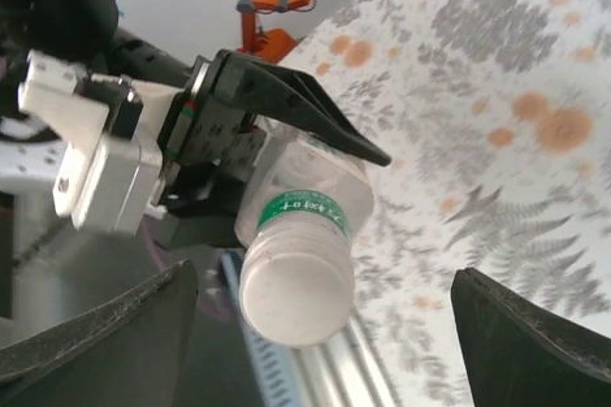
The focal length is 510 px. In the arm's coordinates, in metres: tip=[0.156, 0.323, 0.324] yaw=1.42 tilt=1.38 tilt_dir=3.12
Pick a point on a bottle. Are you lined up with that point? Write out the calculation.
Bottle: pixel (307, 199)
Where the gripper would land if lowered straight down: (564, 394)
Gap right in the image: about -0.031 m
Gap up in the image: about 0.048 m
Image right, in the arm's axes = (cos(yaw), sin(yaw)) = (cos(1.42), sin(1.42)) = (0.150, 0.989)
Image up, in the arm's axes = (-sin(yaw), cos(yaw)) = (-0.989, 0.150)
Move = gap right * image right + gap up * image up = -0.031 * (0.150, 0.989) + 0.048 * (-0.989, 0.150) = (-0.052, -0.023) m
Target = tip + move = (0.156, 0.323) + (-0.052, -0.023) = (0.104, 0.300) m
Length of the move = sqrt((-0.052)^2 + (-0.023)^2) = 0.057 m
Lined up (within 0.02 m)? 0.057 >= 0.02, so no
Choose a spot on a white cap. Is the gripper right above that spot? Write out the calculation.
White cap: pixel (295, 280)
Where the gripper would land if lowered straight down: (564, 394)
Gap right in the image: about -0.020 m
Gap up in the image: about 0.005 m
Image right, in the arm's axes = (cos(yaw), sin(yaw)) = (cos(1.42), sin(1.42)) = (0.150, 0.989)
Image up, in the arm's axes = (-sin(yaw), cos(yaw)) = (-0.989, 0.150)
Move = gap right * image right + gap up * image up = -0.020 * (0.150, 0.989) + 0.005 * (-0.989, 0.150) = (-0.008, -0.019) m
Target = tip + move = (0.156, 0.323) + (-0.008, -0.019) = (0.148, 0.304) m
Length of the move = sqrt((-0.008)^2 + (-0.019)^2) = 0.021 m
Lined up (within 0.02 m)? 0.021 >= 0.02, so no
